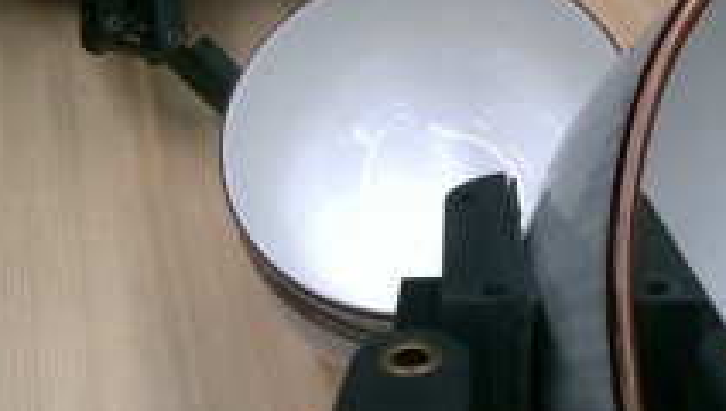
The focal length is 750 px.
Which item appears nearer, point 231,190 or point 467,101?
point 231,190

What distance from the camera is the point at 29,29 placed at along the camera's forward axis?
37.2cm

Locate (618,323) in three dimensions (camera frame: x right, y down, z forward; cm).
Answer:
(2.5, 1.2, 7.0)

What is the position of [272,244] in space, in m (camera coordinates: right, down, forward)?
(-0.022, 0.010, 0.200)

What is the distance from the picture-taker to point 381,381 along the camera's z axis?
2.68 inches

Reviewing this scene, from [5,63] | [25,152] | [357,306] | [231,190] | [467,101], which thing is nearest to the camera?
[357,306]

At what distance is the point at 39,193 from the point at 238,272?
88 millimetres

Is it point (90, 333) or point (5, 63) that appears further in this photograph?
point (5, 63)

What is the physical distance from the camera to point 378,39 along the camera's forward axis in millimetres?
230

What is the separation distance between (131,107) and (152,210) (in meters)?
0.059

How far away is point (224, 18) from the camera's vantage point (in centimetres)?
37.5

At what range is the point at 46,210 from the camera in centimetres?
30.5

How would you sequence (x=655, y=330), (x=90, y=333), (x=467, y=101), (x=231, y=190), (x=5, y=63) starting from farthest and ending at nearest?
(x=5, y=63) > (x=90, y=333) > (x=467, y=101) > (x=231, y=190) > (x=655, y=330)

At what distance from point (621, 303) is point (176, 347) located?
218mm

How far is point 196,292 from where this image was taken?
10.99 inches

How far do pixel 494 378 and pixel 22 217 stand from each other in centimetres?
26.7

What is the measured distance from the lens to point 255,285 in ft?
0.916

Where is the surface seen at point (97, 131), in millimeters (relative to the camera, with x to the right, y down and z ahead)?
(-108, -31, 330)

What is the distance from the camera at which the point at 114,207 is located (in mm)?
305

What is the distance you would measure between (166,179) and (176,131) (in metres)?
0.027

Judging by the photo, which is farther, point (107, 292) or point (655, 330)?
point (107, 292)

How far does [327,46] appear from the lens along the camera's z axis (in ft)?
0.745

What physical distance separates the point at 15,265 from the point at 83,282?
0.026 meters
